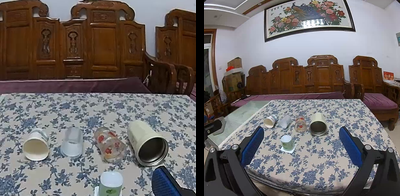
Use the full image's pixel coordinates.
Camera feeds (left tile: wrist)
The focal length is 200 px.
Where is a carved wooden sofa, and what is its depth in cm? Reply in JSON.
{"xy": [41, 49], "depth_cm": 155.2}
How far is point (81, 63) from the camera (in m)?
1.563
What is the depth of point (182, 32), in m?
1.457
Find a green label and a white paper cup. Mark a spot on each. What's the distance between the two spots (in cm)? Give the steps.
Green label: at (110, 192), depth ~ 37.2 cm
White paper cup: at (36, 145), depth ~ 51.8 cm
Gap across the image ~ 18.7 cm
Depth gap = 51.8 - 37.2 = 14.6 cm
Distance = sqrt(gap across the image**2 + depth gap**2) = sqrt(18.7**2 + 14.6**2) = 23.7 cm
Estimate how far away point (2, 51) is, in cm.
156.3
